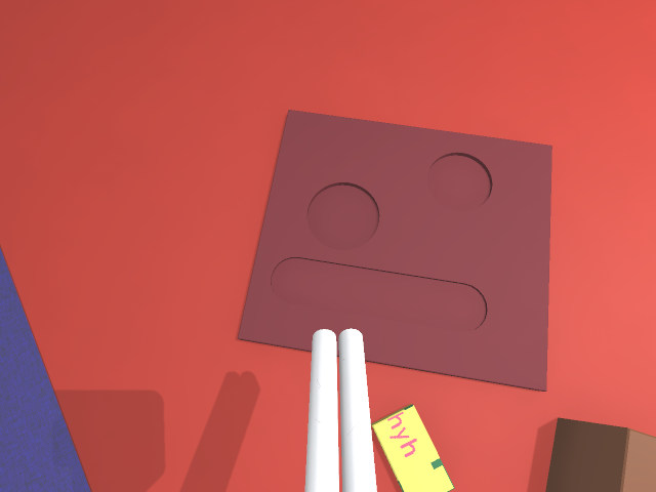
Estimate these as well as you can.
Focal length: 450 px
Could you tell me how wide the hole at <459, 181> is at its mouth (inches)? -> About 1.9 inches
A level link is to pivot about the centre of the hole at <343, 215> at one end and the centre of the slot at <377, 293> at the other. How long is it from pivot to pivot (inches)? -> About 2.5 inches
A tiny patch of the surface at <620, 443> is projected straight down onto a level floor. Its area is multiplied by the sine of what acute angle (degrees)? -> About 1°
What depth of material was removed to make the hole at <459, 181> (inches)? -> About 0.2 inches
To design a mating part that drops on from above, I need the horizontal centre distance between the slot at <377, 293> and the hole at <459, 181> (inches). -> About 4.2 inches
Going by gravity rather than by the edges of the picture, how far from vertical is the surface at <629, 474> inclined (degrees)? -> About 88°
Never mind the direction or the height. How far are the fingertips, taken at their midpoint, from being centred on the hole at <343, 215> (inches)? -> About 4.2 inches
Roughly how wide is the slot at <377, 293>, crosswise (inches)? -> About 1.3 inches
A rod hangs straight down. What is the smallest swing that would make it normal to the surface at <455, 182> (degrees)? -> About 0°
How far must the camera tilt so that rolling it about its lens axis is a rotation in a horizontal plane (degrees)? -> About 17°
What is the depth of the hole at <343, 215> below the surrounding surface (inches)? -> About 0.2 inches
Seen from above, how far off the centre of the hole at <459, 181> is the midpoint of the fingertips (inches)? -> About 6.4 inches
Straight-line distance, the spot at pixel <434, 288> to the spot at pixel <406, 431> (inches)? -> About 3.8 inches
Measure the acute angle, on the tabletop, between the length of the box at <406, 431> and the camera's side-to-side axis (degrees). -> About 65°
